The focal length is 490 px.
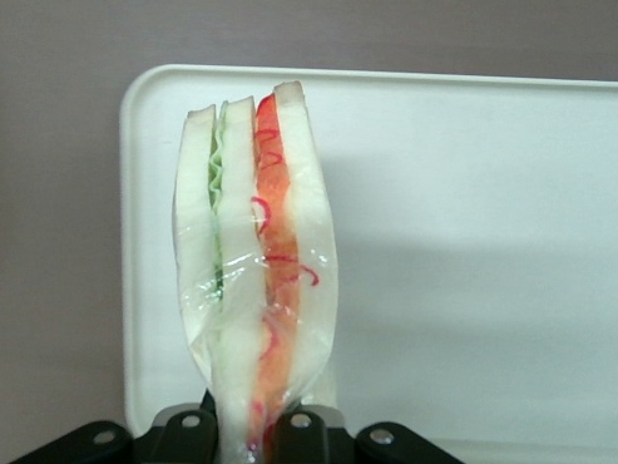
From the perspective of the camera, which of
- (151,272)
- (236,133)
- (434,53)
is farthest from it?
(151,272)

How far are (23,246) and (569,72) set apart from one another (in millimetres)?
377

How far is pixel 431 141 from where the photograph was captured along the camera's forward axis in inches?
12.28

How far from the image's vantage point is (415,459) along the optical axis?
102mm

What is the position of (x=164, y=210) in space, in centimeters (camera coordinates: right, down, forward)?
(-9.6, -1.5, 31.9)

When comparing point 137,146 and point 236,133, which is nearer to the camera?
point 236,133

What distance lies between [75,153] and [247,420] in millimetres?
264

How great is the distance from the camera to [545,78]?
1.005 feet

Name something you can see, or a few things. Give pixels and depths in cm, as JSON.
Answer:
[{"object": "tray", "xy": [494, 246], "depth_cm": 32.3}, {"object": "sandwich", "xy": [255, 271], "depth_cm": 13.5}]

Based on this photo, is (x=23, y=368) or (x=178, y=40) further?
(x=23, y=368)

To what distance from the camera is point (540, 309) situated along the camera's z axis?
329mm

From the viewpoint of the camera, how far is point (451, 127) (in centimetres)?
31.0

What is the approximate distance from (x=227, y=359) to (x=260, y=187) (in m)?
0.052

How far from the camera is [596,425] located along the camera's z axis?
0.342 m

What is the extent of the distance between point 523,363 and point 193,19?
31.5cm

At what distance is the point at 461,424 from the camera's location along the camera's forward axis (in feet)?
1.126

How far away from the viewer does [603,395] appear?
33.9 cm

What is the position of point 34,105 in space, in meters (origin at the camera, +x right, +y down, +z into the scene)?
(-0.181, -0.083, 0.313)
